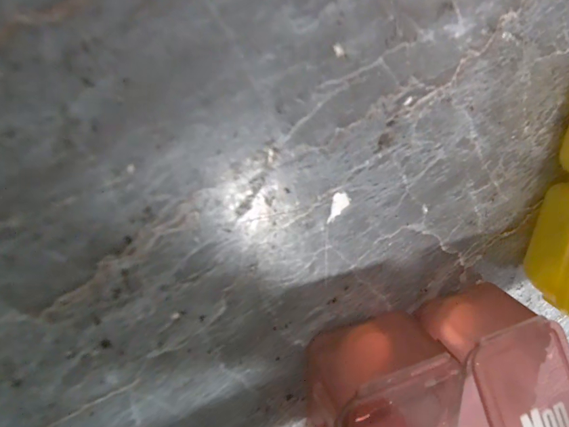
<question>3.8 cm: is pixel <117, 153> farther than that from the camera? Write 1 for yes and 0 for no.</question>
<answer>1</answer>
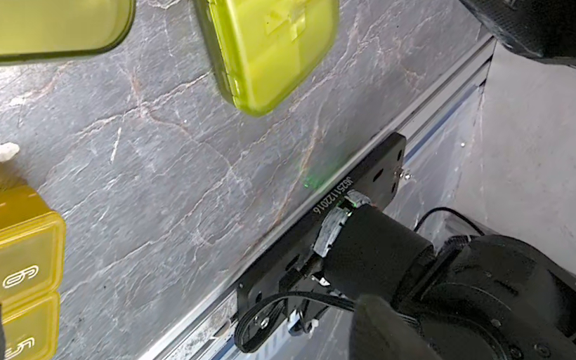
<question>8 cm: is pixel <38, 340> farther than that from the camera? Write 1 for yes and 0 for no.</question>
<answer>1</answer>
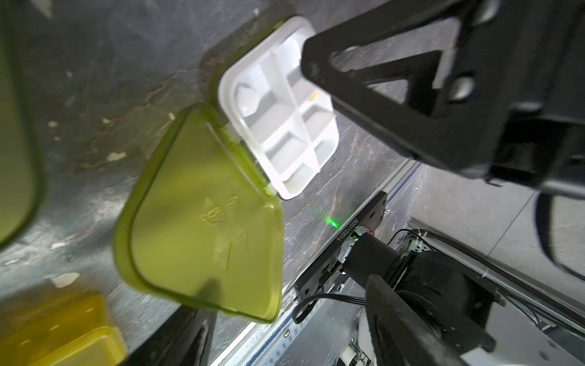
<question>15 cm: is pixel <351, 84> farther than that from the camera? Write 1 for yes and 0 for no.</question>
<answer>0</answer>
